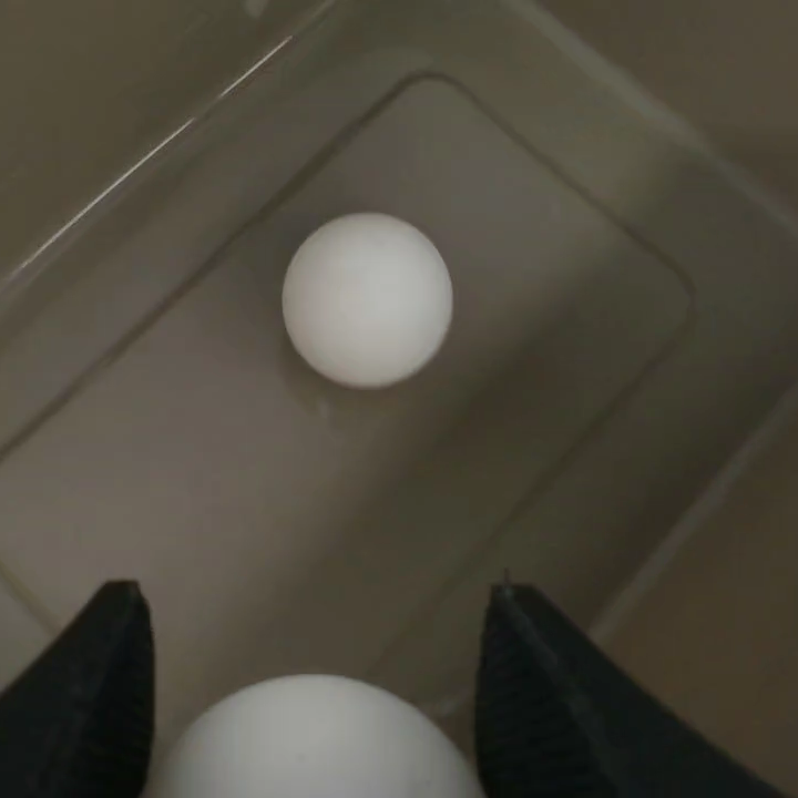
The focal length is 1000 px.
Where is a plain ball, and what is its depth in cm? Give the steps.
Position in the image: (367, 292)
Endpoints: (367, 213), (367, 388)
Span in the image = 388 − 213 = 175 px
Physical span ≈ 4.2 cm
Depth = focal length × physical span ÷ span in the image = 1000 × 4.2 ÷ 175 = 24.0 cm
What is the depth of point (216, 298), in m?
0.271
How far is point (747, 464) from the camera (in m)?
0.260
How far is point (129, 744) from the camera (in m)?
0.102
